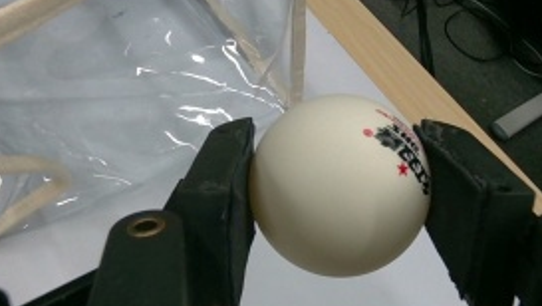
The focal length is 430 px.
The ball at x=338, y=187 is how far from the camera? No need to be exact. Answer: 0.08 metres
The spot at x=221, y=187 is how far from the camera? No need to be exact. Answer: 0.07 metres
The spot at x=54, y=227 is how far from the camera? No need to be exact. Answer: 0.29 metres
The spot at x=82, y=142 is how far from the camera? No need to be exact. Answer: 0.32 metres
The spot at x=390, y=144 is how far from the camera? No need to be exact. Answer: 0.08 metres
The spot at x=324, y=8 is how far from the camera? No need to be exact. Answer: 0.49 metres
